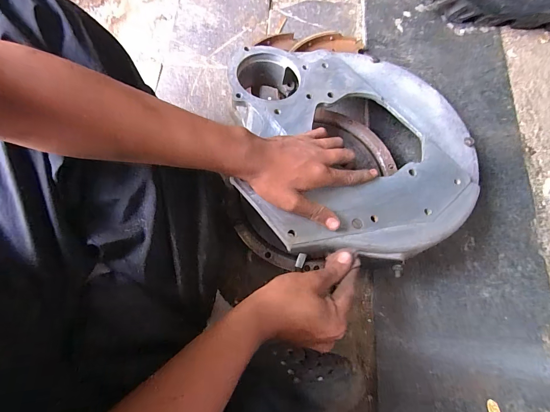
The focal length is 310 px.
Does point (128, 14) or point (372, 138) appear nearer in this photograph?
point (372, 138)

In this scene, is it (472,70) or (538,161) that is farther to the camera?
(472,70)

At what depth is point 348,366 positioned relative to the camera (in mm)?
377

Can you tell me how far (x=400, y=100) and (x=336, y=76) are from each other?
0.107 metres

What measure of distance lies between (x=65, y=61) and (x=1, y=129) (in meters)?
0.078

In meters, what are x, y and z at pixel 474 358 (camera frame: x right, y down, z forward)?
(0.298, 0.228, 0.470)

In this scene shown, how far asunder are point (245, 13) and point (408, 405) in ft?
2.571

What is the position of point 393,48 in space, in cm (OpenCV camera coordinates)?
(24.4, -32.6, 64.9)

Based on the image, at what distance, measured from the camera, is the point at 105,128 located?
290 mm

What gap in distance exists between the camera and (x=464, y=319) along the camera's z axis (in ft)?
1.603

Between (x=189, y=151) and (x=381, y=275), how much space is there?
35.6 centimetres

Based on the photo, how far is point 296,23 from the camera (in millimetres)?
683

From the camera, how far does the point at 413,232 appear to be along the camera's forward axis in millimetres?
400

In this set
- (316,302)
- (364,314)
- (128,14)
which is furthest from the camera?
(128,14)

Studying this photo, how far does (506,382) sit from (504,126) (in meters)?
0.440

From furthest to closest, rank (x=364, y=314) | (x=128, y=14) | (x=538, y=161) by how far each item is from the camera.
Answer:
(x=128, y=14) → (x=538, y=161) → (x=364, y=314)

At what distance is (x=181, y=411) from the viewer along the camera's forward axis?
0.247 meters

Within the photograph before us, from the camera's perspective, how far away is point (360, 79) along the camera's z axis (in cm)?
50.7

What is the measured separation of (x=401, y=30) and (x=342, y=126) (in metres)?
0.317

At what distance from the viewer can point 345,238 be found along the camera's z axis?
1.254 feet

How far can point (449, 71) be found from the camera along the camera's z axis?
63.2cm

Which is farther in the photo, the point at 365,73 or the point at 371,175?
the point at 365,73

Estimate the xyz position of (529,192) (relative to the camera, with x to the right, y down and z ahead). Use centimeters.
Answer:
(45.4, -2.3, 56.1)
